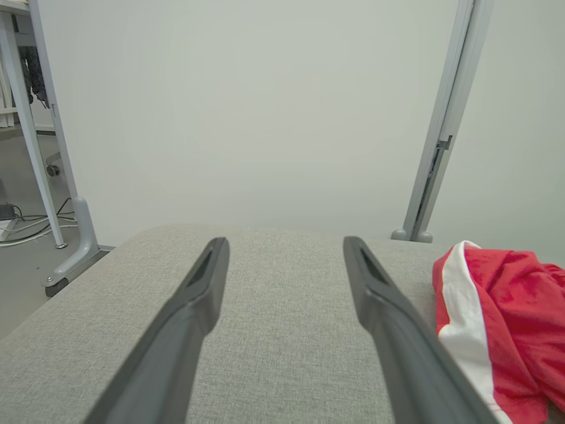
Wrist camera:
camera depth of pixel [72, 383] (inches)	8.7
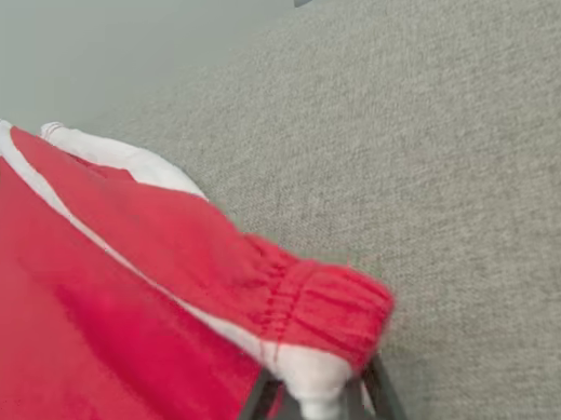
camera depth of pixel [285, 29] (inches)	10.6
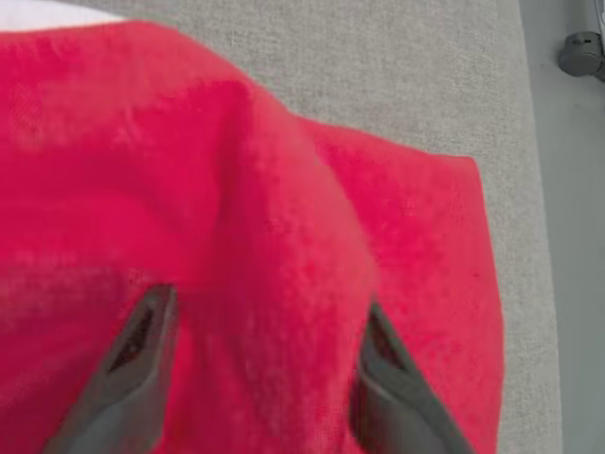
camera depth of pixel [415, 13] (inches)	9.1
